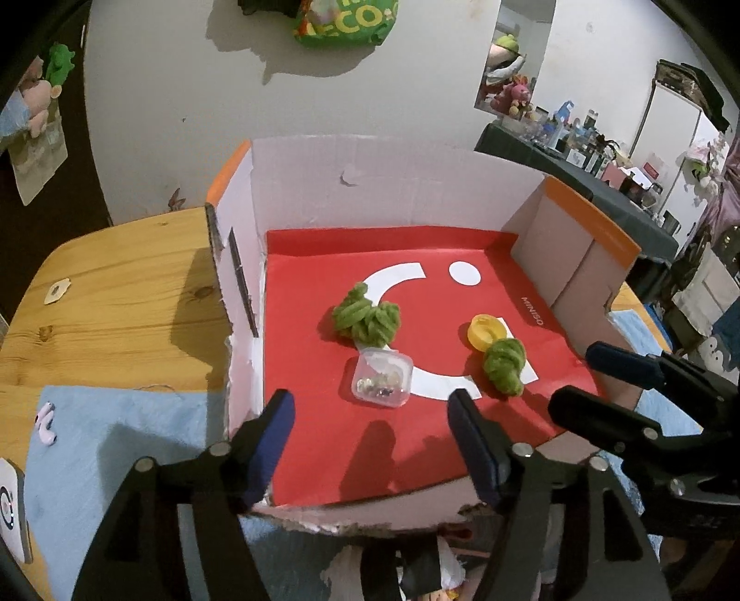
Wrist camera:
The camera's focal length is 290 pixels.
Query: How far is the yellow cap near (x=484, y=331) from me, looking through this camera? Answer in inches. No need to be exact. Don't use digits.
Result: eight inches
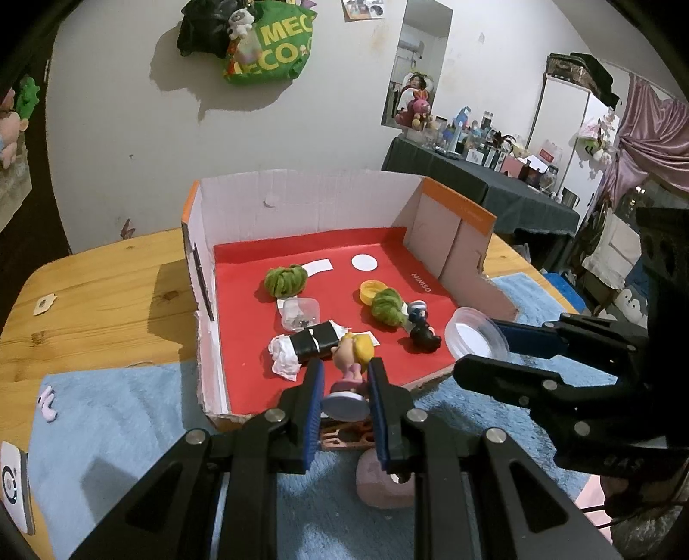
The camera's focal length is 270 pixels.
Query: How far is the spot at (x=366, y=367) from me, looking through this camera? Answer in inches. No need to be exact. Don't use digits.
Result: five inches
